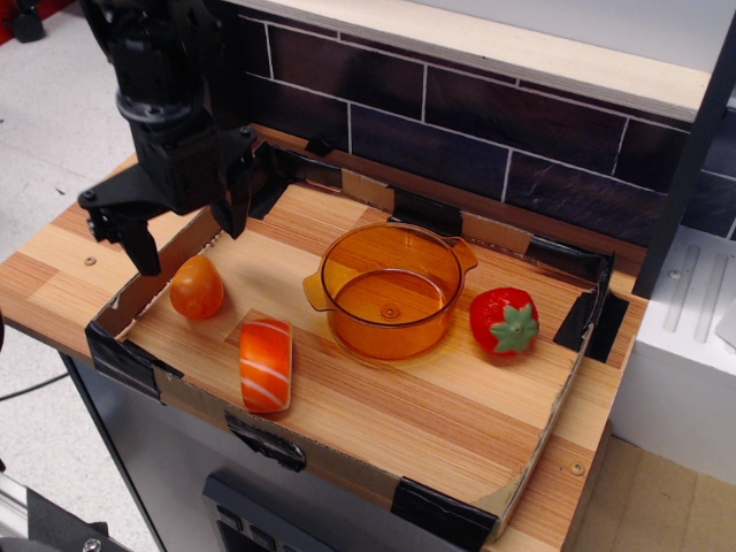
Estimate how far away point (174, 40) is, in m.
0.312
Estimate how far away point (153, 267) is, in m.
0.397
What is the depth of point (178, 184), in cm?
33.7
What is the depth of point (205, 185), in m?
0.349
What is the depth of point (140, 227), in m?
0.369
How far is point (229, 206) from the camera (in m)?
0.408
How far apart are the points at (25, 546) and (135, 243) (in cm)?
16.5
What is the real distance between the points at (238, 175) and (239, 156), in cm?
1.2
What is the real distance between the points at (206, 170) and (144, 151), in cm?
3.6
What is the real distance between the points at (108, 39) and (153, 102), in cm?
3.4
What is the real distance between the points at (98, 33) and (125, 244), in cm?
11.0
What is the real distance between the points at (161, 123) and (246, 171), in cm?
7.4
